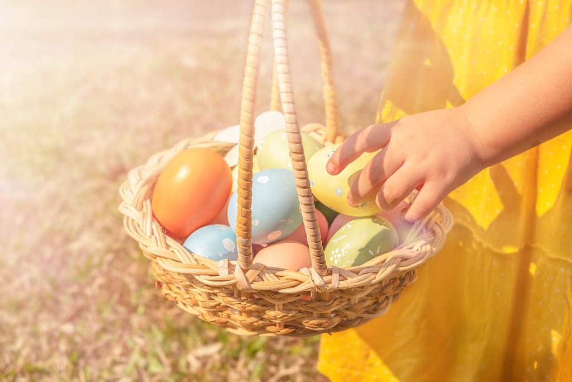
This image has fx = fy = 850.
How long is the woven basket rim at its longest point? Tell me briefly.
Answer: It comes to about 180 mm.
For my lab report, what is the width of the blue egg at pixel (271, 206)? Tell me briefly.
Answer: Roughly 46 mm.
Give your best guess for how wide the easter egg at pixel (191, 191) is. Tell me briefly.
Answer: About 47 mm, judging by the image.
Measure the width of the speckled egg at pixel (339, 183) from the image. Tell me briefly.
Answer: 47 mm or so.
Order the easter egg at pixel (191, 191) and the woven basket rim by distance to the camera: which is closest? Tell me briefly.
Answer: The nearer one is the woven basket rim.
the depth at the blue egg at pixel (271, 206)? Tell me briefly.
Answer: The blue egg at pixel (271, 206) sits about 547 mm away.
